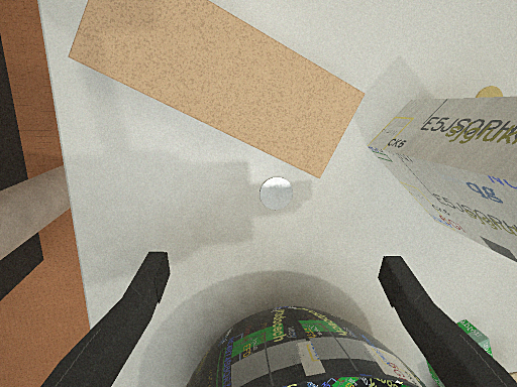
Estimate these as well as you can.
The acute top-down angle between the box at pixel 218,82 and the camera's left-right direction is 27°.
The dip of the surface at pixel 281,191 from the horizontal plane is 0°.
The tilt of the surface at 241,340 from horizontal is 75°.
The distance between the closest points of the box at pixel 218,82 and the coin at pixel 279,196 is 1.3 centimetres.
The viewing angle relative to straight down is 18°.
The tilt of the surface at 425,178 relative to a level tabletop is 90°.
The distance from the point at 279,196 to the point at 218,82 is 9.8 centimetres.
